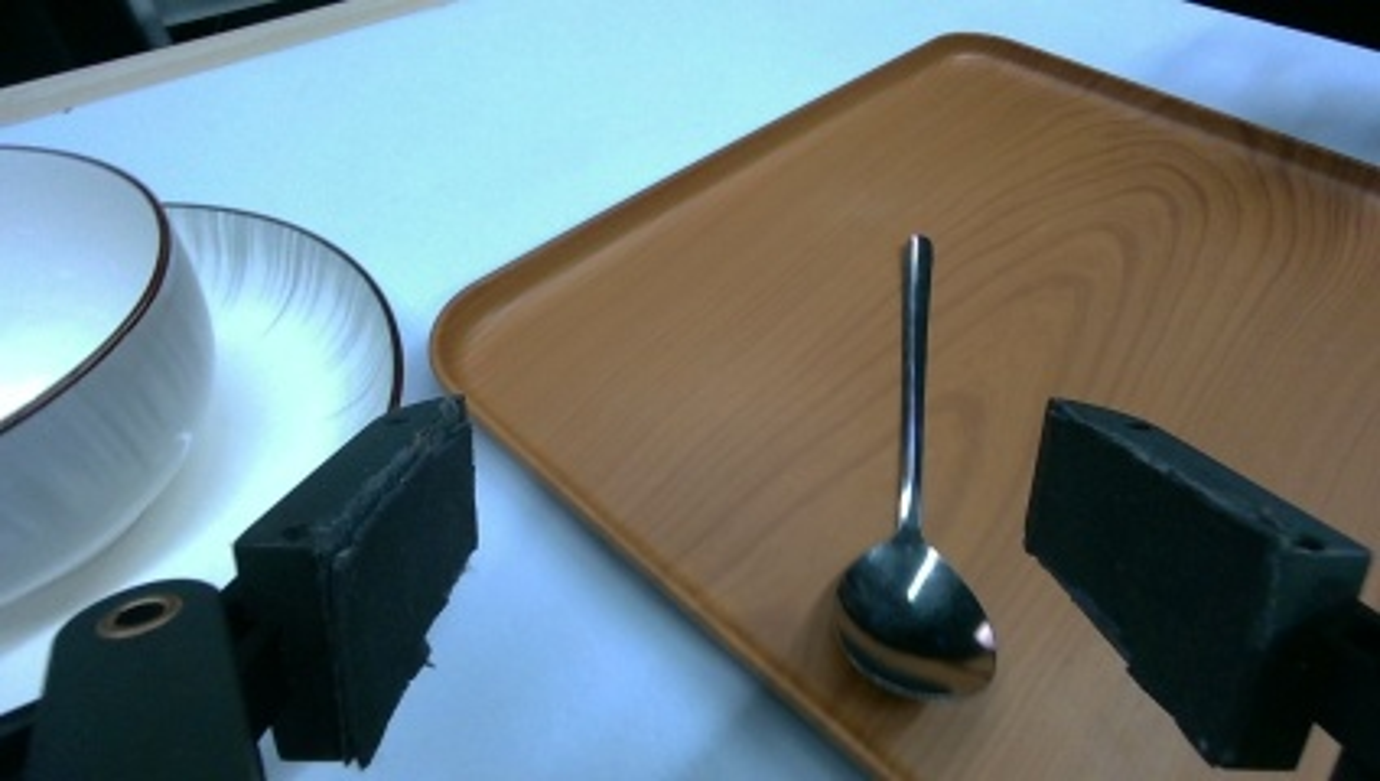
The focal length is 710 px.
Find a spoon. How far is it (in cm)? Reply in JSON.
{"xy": [916, 636], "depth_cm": 15.1}
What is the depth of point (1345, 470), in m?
0.217
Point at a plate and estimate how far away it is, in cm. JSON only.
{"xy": [307, 356], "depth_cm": 21.4}
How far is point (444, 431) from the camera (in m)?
0.085
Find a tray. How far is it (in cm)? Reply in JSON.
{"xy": [668, 356], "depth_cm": 23.5}
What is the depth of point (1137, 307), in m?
0.264
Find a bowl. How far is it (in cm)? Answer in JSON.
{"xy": [109, 346], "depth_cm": 12.7}
